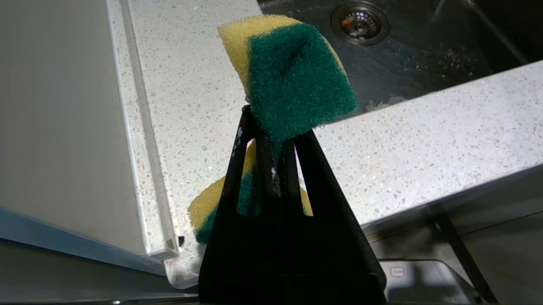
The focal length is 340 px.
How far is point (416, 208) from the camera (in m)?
0.291
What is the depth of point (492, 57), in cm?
62.2
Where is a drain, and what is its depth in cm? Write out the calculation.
Location: (360, 23)
Edge pixels: (330, 23), (388, 23)
Span in pixels = 388 − 330 = 58 px
True span ≈ 11.6 cm
Distance from the camera = focal length × true span ÷ span in pixels = 340 × 11.6 ÷ 58 = 68.0 cm
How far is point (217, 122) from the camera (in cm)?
34.0
